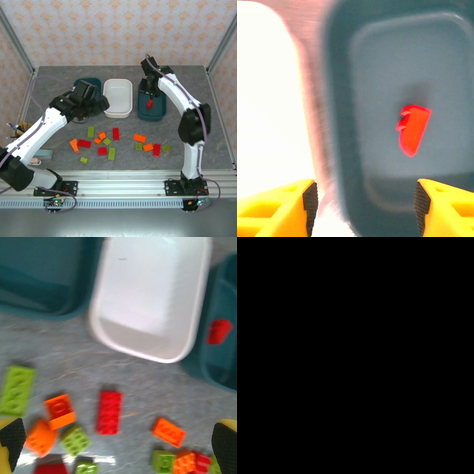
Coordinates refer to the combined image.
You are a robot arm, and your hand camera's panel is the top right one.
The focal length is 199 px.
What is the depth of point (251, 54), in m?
0.252
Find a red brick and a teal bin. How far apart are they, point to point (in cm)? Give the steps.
Red brick: at (413, 129), depth ≈ 19.4 cm
Teal bin: at (334, 120), depth ≈ 18.0 cm
Gap across the image ≈ 7.6 cm
Depth gap = 19.4 − 18.0 = 1.4 cm
Distance = √(gap across the image² + depth gap²) = √(7.6² + 1.4²) = 7.7 cm
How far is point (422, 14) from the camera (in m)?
0.212
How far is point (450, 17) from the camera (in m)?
0.209
